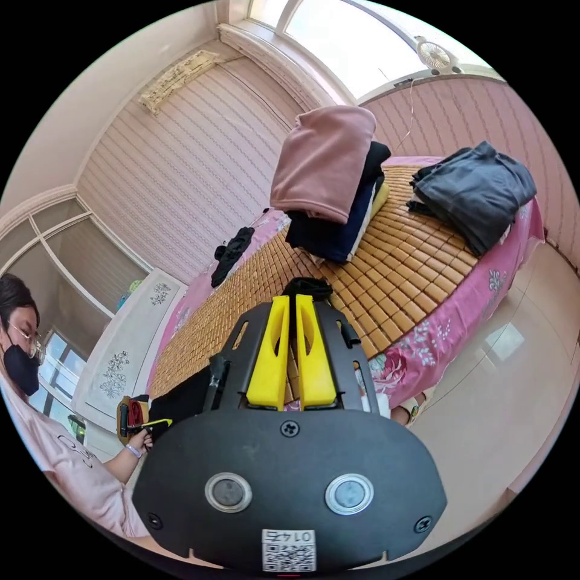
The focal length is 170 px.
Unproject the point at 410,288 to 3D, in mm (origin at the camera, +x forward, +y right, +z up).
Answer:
(287, 236, 16)

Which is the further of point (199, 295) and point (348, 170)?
point (199, 295)

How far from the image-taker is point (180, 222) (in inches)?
72.47

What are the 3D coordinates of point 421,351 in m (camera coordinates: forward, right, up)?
(0.234, 0.225, -0.095)

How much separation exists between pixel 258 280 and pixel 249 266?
261 millimetres

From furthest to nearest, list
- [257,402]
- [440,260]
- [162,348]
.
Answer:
[162,348], [440,260], [257,402]

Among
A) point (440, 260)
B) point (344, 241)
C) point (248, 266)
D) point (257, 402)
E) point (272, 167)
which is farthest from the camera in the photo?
point (272, 167)

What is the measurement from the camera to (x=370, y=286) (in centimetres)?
36.0

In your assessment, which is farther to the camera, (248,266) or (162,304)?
(162,304)

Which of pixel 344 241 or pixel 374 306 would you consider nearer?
pixel 374 306

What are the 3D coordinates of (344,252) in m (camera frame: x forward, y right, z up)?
(0.410, 0.134, 0.110)

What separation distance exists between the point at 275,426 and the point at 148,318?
217.9cm

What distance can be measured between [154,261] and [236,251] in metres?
1.743

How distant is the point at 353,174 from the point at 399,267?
9.60 inches

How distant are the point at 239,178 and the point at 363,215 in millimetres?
2018

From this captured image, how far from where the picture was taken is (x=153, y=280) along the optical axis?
186.0cm

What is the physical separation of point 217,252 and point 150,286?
1.177m

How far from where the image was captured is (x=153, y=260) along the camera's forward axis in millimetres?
1991

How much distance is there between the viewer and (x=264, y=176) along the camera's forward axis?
1800 millimetres

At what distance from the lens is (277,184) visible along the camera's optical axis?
442 mm

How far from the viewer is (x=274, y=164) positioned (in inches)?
67.21

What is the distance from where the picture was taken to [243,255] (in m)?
1.235

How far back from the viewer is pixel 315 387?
6.3 centimetres
